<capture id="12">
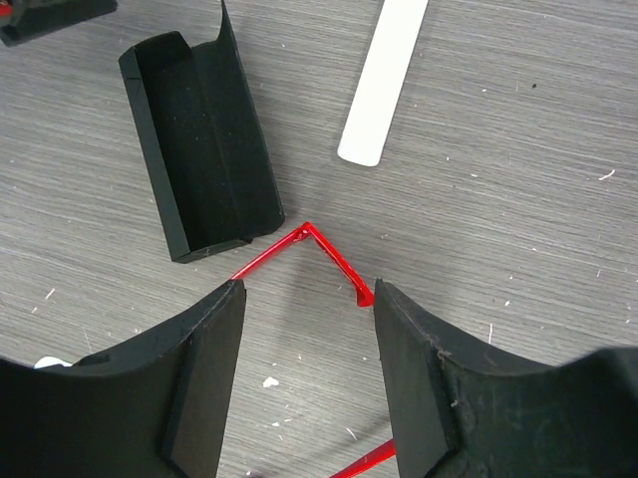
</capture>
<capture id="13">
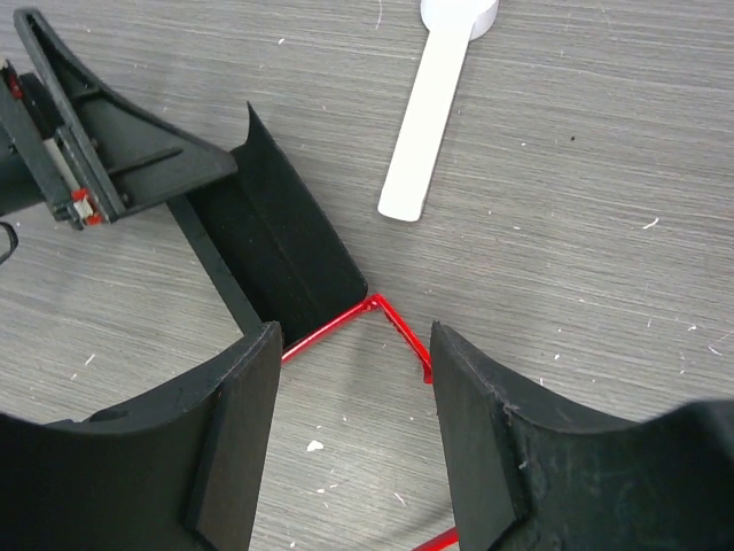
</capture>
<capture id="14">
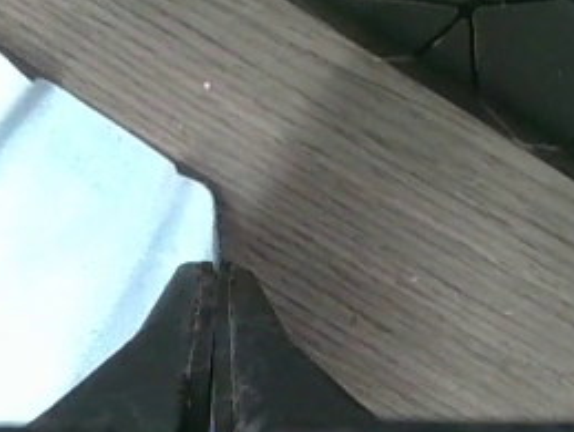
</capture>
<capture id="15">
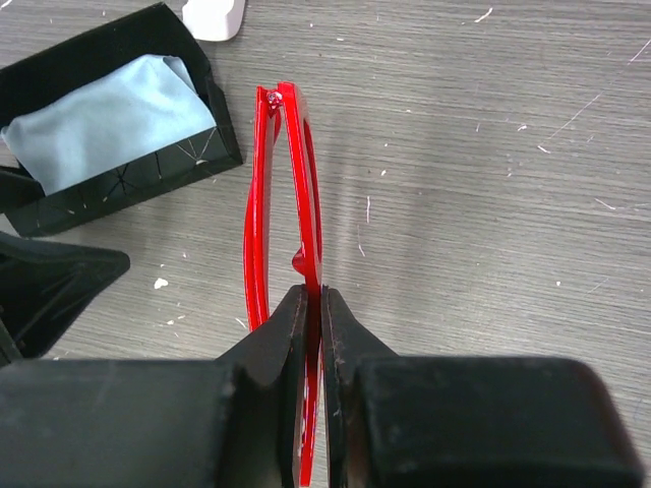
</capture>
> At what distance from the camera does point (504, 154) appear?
About 24.0 cm.
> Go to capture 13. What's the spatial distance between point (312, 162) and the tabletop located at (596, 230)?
About 21.0 cm.
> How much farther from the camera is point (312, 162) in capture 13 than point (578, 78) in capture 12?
7.1 cm.
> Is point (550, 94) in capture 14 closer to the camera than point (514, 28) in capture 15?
Yes.
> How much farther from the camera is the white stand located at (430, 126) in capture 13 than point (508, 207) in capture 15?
7.5 cm.
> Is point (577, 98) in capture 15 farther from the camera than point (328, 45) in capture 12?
No.
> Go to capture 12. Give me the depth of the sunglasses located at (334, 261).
About 27.4 cm.
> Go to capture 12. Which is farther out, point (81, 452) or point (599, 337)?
Point (599, 337).
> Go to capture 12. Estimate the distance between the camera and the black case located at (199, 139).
About 29.4 cm.
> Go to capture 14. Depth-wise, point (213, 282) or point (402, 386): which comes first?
Point (213, 282).
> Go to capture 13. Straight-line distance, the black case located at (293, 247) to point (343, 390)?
About 10.8 cm.
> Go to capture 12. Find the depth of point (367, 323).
About 27.1 cm.
